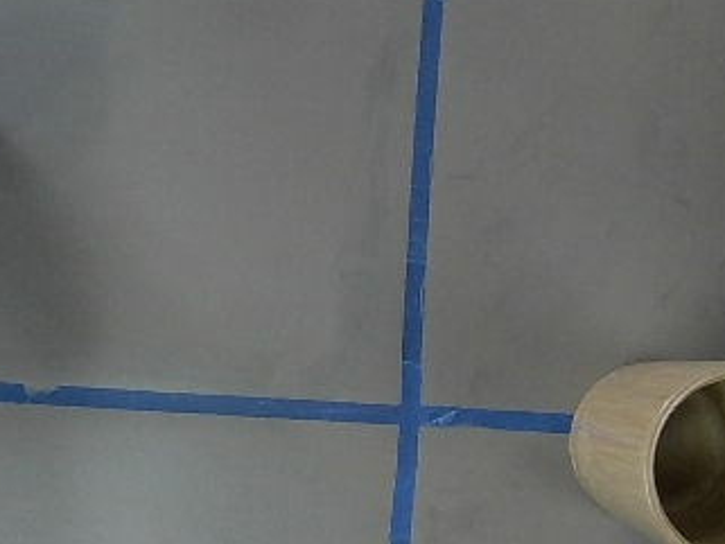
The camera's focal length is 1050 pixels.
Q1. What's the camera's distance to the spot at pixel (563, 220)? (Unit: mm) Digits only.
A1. 527

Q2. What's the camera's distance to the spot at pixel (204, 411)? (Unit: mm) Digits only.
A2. 518

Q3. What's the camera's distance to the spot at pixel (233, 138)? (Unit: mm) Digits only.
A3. 528

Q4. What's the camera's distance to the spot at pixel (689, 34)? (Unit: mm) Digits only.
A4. 535

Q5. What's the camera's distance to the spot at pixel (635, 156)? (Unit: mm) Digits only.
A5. 530

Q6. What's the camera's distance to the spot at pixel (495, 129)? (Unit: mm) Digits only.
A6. 530

